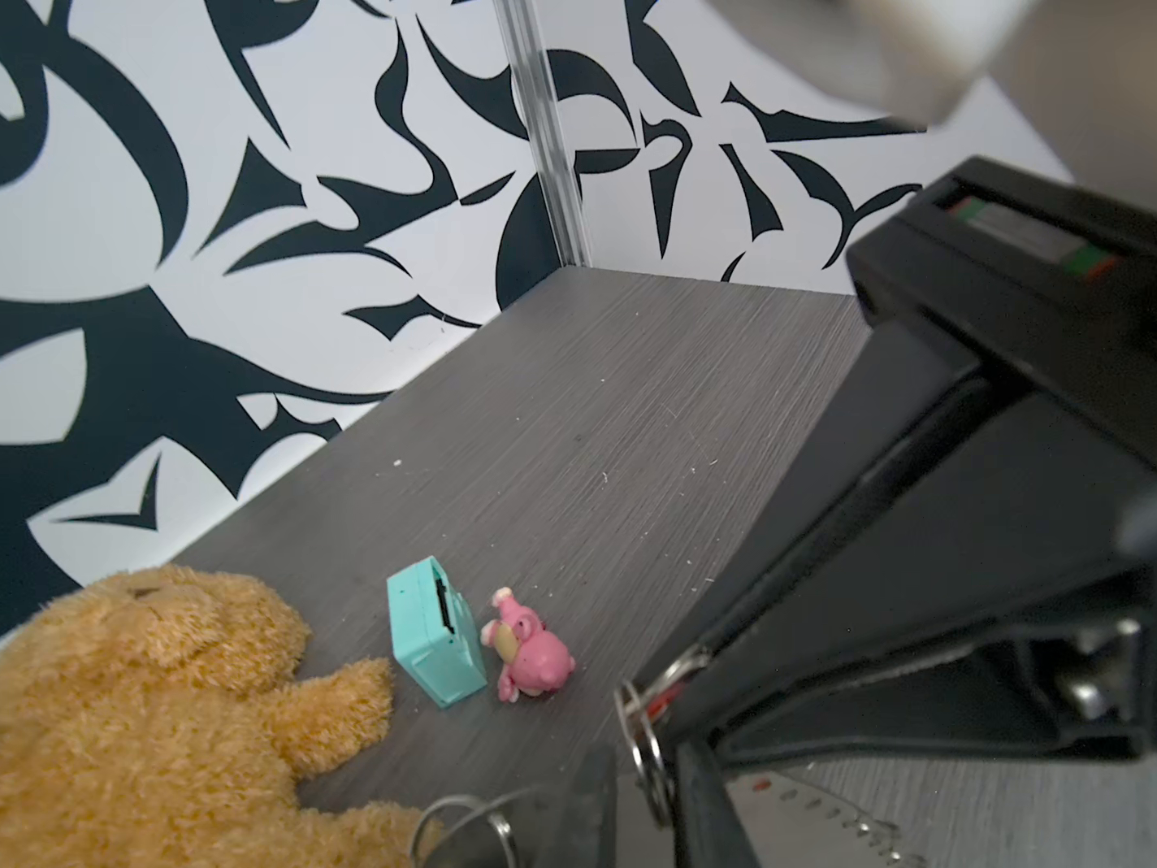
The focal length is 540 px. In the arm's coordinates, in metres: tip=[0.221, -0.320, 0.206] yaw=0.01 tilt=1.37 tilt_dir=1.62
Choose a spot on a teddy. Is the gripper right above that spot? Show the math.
Teddy: at (113, 835)
Spot straight below the gripper: (635, 780)
Gap right in the picture ≈ -0.235 m
Gap up in the picture ≈ 0.046 m (measured in the arm's xy plane; from this camera angle, the point appears below the landing spot)
Picture right, in the arm's axes = (cos(yaw), sin(yaw)) = (cos(0.01), sin(0.01)) = (1.000, 0.010)
Picture up, in the arm's axes = (-sin(yaw), cos(yaw)) = (-0.010, 1.000)
Move = gap right × picture right + gap up × picture up = -0.235 × (1.000, 0.010) + 0.046 × (-0.010, 1.000) = (-0.235, 0.044) m
Goal = tip + move = (0.221, -0.320) + (-0.235, 0.044) = (-0.014, -0.276) m
Distance to move = √((-0.235)² + 0.044²) = 0.239 m
Lined up (within 0.02 m)? 0.239 ≥ 0.02, so no
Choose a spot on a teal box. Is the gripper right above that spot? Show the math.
Teal box: at (433, 631)
Spot straight below the gripper: (635, 780)
Gap right in the picture ≈ -0.135 m
Gap up in the picture ≈ 0.138 m
Picture right, in the arm's axes = (cos(yaw), sin(yaw)) = (cos(0.01), sin(0.01)) = (1.000, 0.010)
Picture up, in the arm's axes = (-sin(yaw), cos(yaw)) = (-0.010, 1.000)
Move = gap right × picture right + gap up × picture up = -0.135 × (1.000, 0.010) + 0.138 × (-0.010, 1.000) = (-0.136, 0.137) m
Goal = tip + move = (0.221, -0.320) + (-0.136, 0.137) = (0.085, -0.183) m
Distance to move = √((-0.136)² + 0.137²) = 0.193 m
Lined up (within 0.02 m)? 0.193 ≥ 0.02, so no
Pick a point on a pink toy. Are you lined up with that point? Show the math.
Pink toy: at (535, 658)
Spot straight below the gripper: (635, 780)
Gap right in the picture ≈ -0.086 m
Gap up in the picture ≈ 0.135 m
Picture right, in the arm's axes = (cos(yaw), sin(yaw)) = (cos(0.01), sin(0.01)) = (1.000, 0.010)
Picture up, in the arm's axes = (-sin(yaw), cos(yaw)) = (-0.010, 1.000)
Move = gap right × picture right + gap up × picture up = -0.086 × (1.000, 0.010) + 0.135 × (-0.010, 1.000) = (-0.087, 0.134) m
Goal = tip + move = (0.221, -0.320) + (-0.087, 0.134) = (0.134, -0.186) m
Distance to move = √((-0.087)² + 0.134²) = 0.160 m
Lined up (within 0.02 m)? 0.160 ≥ 0.02, so no
